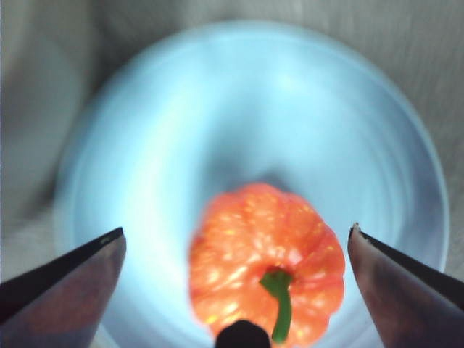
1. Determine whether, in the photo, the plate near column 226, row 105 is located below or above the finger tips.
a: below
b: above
b: above
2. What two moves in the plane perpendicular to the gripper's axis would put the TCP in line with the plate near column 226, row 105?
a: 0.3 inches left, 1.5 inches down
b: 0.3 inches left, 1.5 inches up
b: 0.3 inches left, 1.5 inches up
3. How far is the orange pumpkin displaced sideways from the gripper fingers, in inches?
0.5 inches right.
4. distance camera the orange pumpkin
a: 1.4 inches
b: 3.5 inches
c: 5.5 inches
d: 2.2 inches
c: 5.5 inches
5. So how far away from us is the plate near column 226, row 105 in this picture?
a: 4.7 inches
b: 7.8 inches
b: 7.8 inches
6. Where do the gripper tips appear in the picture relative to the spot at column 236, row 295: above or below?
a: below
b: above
b: above
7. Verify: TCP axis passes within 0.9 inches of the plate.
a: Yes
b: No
b: No
